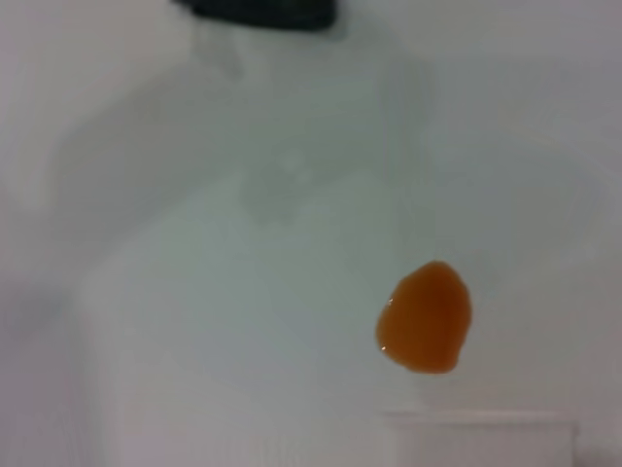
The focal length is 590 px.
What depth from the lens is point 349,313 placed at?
28.6 centimetres

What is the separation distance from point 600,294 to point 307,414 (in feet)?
0.491

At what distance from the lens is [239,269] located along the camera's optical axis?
11.80 inches

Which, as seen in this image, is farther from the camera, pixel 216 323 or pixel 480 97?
pixel 480 97

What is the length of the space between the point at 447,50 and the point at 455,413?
20.3 centimetres

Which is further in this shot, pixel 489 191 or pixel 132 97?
pixel 132 97

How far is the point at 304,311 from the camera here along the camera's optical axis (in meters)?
0.288

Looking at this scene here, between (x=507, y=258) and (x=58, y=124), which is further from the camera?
(x=58, y=124)

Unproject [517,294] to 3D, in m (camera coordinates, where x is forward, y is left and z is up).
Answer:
(0.285, -0.096, -0.028)

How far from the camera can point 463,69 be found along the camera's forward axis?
1.105 ft

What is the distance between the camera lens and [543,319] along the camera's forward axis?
0.916ft

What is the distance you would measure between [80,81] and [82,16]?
51 mm

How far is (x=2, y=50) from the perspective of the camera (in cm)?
37.0

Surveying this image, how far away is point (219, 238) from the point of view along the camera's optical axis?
30.8cm

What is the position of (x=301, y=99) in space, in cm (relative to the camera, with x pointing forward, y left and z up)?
(33.7, 0.9, 7.8)

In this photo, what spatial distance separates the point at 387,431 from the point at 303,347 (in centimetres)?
5.4

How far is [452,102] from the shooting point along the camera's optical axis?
32.9 cm

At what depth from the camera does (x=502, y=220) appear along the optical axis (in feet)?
0.982

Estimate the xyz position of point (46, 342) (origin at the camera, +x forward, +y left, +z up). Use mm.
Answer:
(294, 134, -53)

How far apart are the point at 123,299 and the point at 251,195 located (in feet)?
0.276
